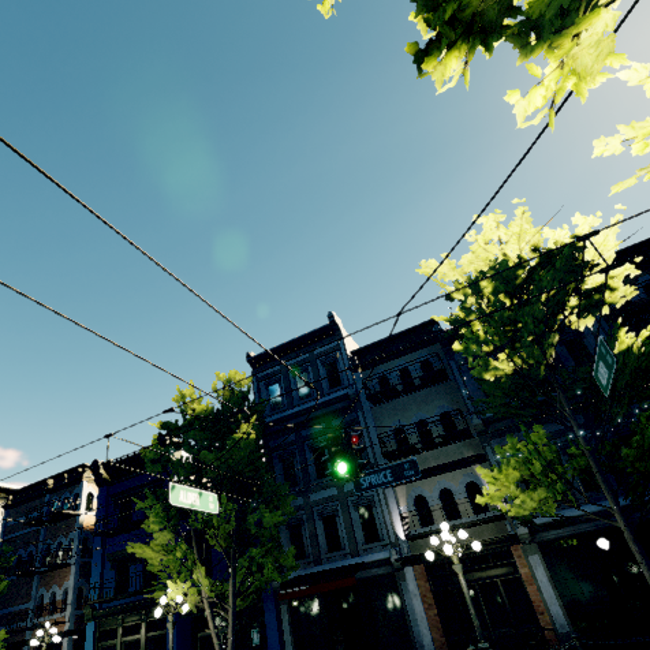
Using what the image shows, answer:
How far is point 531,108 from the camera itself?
2.15 metres

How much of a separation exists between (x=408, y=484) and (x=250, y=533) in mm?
6438

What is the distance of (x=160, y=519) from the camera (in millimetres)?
14418

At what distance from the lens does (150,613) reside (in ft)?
60.9

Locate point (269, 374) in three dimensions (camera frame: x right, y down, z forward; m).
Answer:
(-2.92, 2.64, 22.18)

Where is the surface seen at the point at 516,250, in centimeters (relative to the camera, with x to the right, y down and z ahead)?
(477, -182, 1170)

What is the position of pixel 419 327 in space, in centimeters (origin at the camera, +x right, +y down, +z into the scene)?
(410, 18, 1989)

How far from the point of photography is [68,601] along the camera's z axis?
67.9ft

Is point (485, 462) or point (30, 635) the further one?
point (30, 635)

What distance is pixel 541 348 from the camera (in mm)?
12136

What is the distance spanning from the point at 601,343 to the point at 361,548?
12.9 m

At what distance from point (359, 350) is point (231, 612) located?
11674 millimetres

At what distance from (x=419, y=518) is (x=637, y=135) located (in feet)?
49.0

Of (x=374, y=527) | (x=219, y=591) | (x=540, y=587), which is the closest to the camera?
(x=540, y=587)

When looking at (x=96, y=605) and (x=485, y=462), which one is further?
(x=96, y=605)

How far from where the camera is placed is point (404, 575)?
51.1 ft

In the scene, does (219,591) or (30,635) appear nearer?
(219,591)

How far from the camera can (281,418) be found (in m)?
20.5

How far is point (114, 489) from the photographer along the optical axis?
2296cm

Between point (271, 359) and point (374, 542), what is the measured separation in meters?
10.2

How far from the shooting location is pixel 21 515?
2526cm

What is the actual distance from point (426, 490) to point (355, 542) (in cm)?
341

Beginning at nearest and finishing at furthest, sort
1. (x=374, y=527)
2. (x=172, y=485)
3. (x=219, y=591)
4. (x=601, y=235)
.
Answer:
1. (x=172, y=485)
2. (x=601, y=235)
3. (x=219, y=591)
4. (x=374, y=527)
